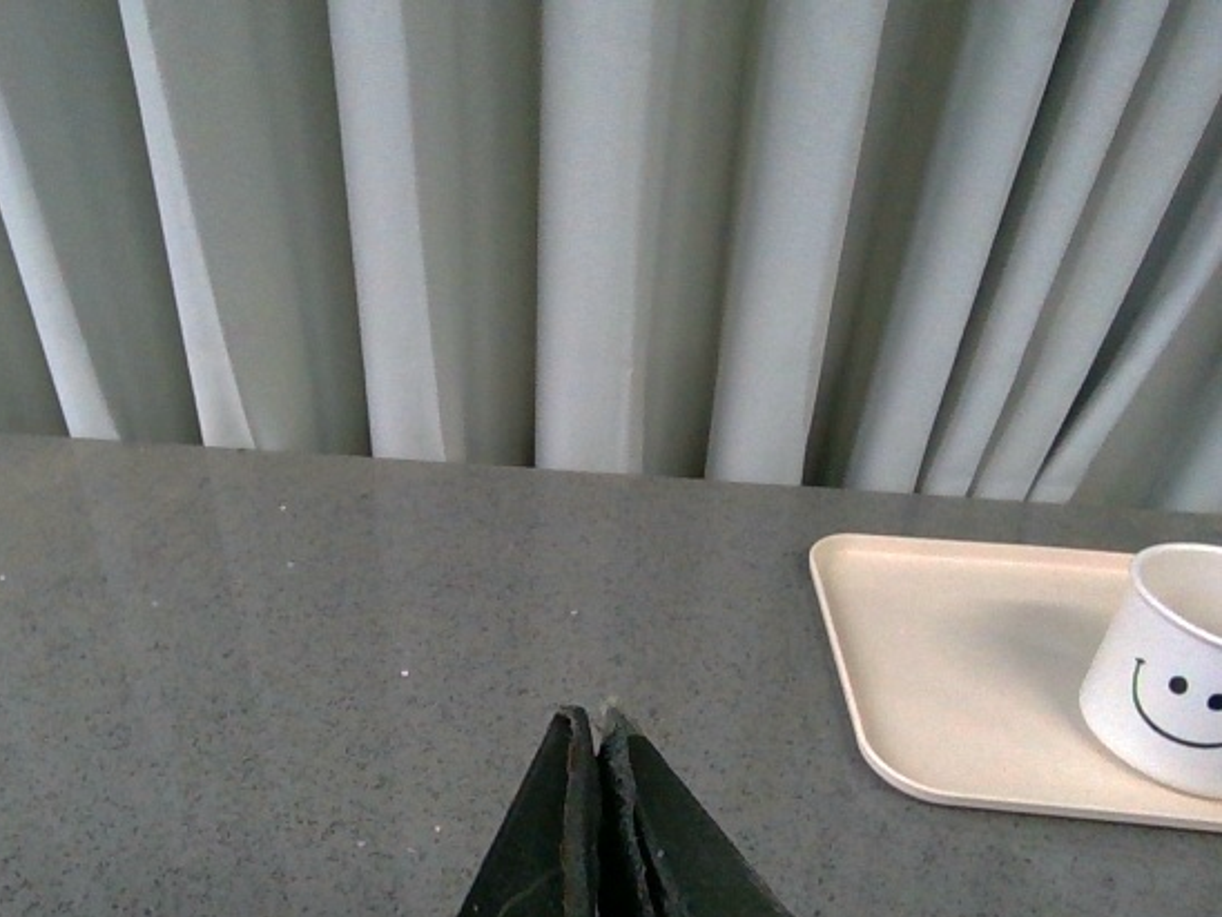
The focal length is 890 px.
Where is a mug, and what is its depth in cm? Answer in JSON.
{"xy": [1149, 701], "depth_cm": 40.2}
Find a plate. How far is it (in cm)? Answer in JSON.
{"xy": [962, 641], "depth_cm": 50.5}
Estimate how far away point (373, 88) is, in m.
0.53
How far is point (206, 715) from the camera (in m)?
0.45
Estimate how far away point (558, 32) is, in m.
0.52
